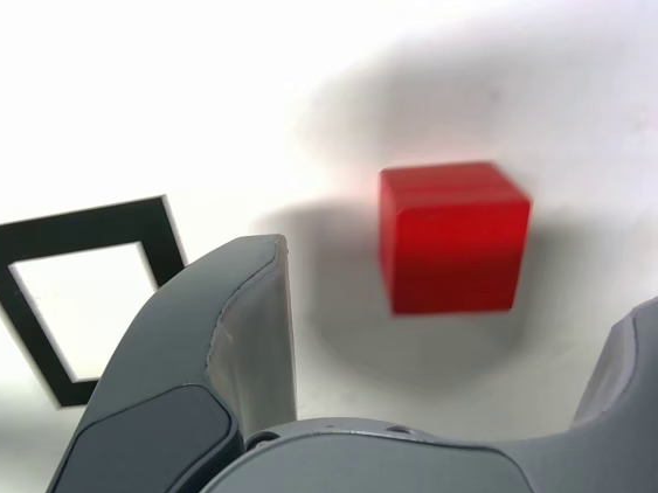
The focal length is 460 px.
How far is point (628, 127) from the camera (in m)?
0.157
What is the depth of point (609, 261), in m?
0.183
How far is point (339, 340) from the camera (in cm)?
21.1
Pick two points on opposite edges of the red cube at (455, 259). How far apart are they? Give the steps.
Actual size: about 5.2 cm
Endpoints: (455, 165), (455, 311)
Apparent size = 311 - 165 = 146 px
